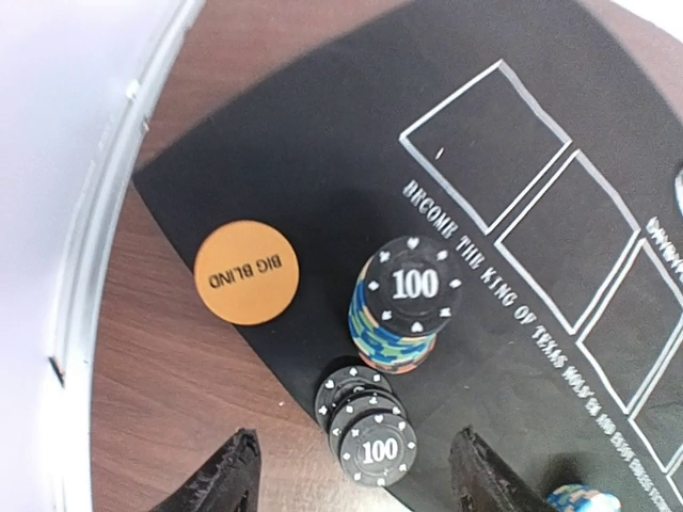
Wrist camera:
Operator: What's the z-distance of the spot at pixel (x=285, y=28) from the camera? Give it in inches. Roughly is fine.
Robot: 8 in or so.
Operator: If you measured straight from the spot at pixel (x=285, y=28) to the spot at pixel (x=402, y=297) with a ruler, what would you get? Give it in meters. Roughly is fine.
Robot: Around 0.19 m.
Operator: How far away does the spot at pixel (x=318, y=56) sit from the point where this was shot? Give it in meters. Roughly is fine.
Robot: Roughly 0.19 m.
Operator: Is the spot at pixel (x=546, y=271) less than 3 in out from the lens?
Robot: no
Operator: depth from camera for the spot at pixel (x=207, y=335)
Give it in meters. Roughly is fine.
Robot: Roughly 0.17 m.
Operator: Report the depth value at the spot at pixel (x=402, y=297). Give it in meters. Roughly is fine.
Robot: That's 0.13 m.
